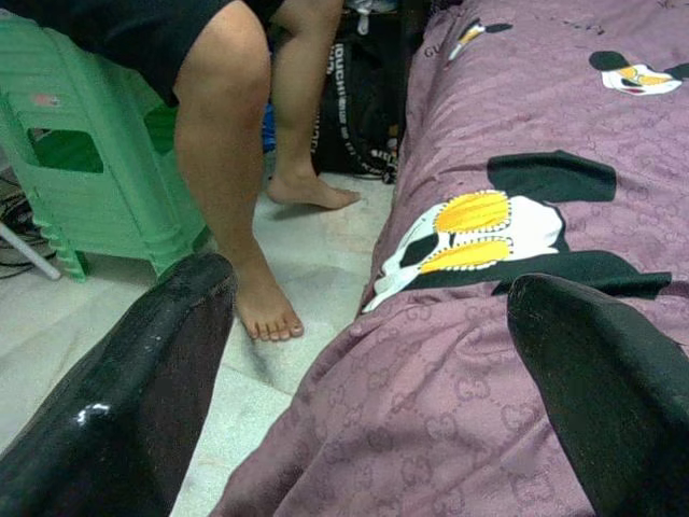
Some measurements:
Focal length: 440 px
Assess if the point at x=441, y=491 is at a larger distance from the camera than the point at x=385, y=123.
no
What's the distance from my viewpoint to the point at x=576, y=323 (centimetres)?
~7.6 centimeters
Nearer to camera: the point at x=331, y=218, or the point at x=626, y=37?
the point at x=626, y=37
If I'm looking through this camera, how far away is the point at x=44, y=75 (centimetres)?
~68.7 centimeters
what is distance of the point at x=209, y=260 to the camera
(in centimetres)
~9.2 centimeters
